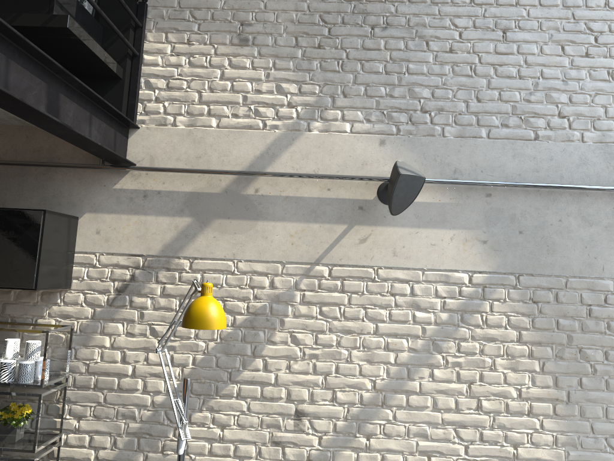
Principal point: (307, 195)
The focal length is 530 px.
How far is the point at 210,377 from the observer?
3015 millimetres

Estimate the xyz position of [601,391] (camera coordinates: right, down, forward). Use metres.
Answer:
(1.63, 1.08, 2.94)

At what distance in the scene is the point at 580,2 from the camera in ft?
10.7

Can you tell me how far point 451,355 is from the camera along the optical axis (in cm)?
299

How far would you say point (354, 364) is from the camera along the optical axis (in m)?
3.00

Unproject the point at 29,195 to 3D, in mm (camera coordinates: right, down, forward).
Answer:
(-1673, 0, 3202)

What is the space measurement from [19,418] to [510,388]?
8.77ft

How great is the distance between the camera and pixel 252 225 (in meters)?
3.13

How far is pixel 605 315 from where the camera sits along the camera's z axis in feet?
9.81

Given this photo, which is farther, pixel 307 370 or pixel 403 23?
pixel 403 23

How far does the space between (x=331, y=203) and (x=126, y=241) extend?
1.23m

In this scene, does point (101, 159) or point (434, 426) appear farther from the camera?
point (101, 159)

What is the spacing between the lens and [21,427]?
9.43ft

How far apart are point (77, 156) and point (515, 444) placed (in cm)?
302

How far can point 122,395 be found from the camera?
3.02 meters

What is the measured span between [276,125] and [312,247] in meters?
0.77

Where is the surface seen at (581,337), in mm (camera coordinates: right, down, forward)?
(1539, 794, 2978)

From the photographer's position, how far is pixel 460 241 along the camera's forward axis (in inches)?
121

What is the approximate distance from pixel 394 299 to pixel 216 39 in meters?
1.91

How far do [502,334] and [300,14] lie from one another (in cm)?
225

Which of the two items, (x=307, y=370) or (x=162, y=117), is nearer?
(x=307, y=370)
